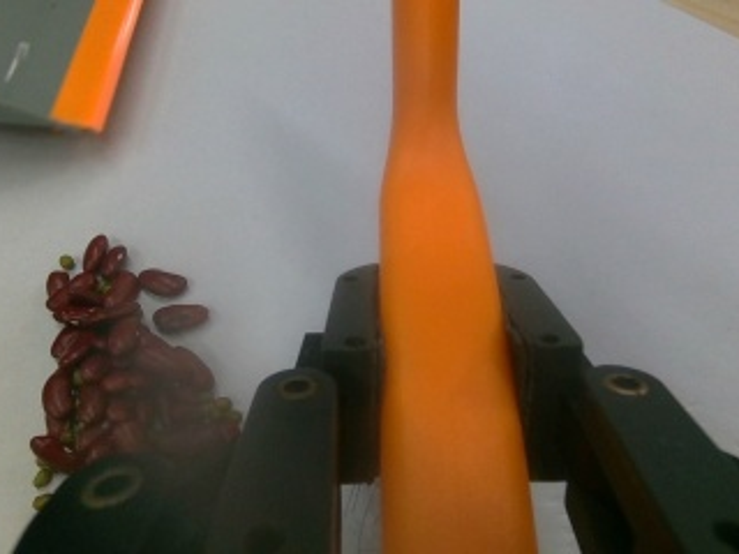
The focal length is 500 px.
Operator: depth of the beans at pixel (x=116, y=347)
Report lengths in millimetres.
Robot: 145 millimetres
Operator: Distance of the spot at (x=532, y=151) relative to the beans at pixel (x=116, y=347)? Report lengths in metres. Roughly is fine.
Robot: 0.17 metres
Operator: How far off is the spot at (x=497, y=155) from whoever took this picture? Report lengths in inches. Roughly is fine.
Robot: 8 inches
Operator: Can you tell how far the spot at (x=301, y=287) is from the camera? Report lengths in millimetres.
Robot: 170 millimetres
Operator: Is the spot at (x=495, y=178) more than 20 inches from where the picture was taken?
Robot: No
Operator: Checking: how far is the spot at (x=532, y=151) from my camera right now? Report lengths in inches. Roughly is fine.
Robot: 8 inches
